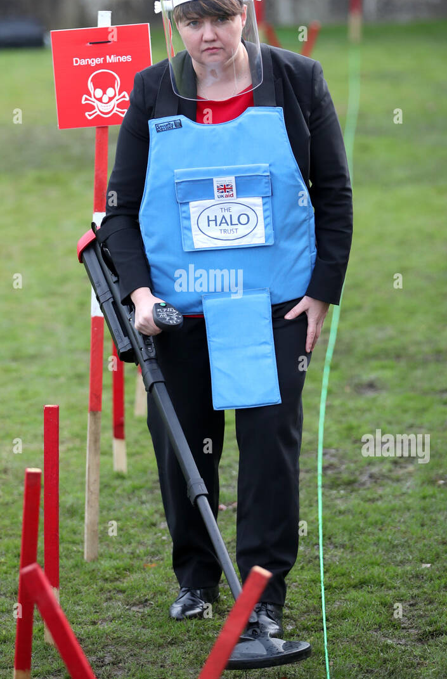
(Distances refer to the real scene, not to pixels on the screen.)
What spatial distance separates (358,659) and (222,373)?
1181mm

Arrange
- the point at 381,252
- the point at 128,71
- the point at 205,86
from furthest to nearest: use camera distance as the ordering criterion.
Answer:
the point at 381,252
the point at 128,71
the point at 205,86

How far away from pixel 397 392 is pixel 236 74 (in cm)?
602

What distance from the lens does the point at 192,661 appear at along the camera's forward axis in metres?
7.54

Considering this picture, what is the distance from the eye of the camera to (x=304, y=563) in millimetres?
9032

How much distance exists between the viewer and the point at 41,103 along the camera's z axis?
30455mm

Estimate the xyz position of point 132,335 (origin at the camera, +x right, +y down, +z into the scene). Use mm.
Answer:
(-319, -13, 7334)

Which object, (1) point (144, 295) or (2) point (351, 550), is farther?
(2) point (351, 550)

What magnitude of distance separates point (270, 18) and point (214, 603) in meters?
38.6

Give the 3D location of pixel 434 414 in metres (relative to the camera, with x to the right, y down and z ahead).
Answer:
(1.21, 0.43, 12.13)

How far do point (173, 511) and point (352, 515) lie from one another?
7.40 feet

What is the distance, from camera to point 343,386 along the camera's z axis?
43.2ft

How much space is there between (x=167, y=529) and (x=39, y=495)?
387 centimetres

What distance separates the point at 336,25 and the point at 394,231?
90.0 ft

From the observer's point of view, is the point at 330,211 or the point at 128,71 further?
the point at 128,71

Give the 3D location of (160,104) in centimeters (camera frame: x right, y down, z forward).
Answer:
(-22, -80, 718)

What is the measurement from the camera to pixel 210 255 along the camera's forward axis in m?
7.14

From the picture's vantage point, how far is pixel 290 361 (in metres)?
7.22

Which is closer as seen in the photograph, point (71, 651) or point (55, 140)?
point (71, 651)

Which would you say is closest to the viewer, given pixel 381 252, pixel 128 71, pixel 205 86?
pixel 205 86

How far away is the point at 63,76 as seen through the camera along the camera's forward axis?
9.20 metres

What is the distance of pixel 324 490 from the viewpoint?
411 inches

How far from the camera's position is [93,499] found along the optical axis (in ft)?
29.4
